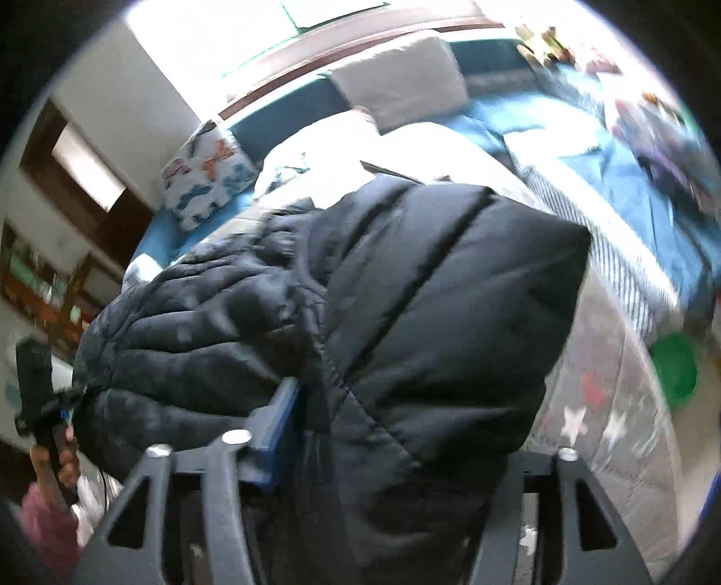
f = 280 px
**Question:** What depth does the camera see the spot at pixel (458,107) at?
**Answer:** 1030 millimetres

**Question:** Next, the distance between the spot at pixel (343,420) and the spot at pixel (431,95).
**Answer:** 1492 millimetres

**Question:** How far apart are the spot at pixel (528,178) and the spot at pixel (301,165) in real space, point to point?
**Answer:** 792 millimetres

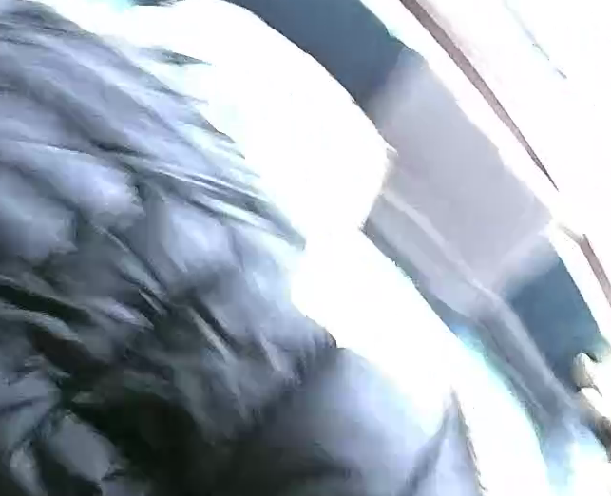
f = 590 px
**Question:** What depth does the camera see the spot at pixel (484,172) at?
**Answer:** 1456 millimetres

**Question:** Next, the distance between the spot at pixel (399,124) and the spot at pixel (484,172).
**Answer:** 243 millimetres

**Question:** How far apart are the spot at pixel (444,28) and the spot at pixel (53,495) in real space, point to point?
**Answer:** 1821 millimetres

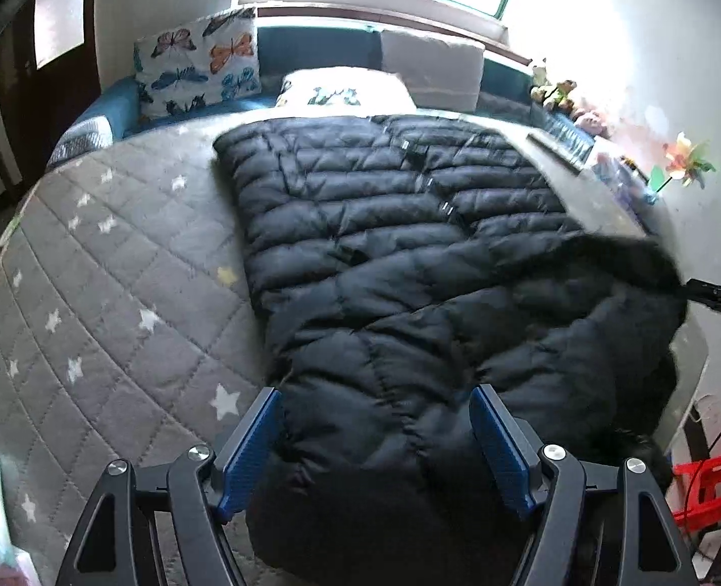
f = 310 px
**Question:** What depth does the camera see the spot at pixel (334,218) at?
**Answer:** 219 millimetres

**Question:** Next, the distance between the spot at pixel (479,148) and the spot at pixel (204,474).
**Answer:** 404 millimetres

**Question:** How far apart are the spot at pixel (442,52) and the spot at pixel (577,144) in real space, point to point?
**Answer:** 909 millimetres

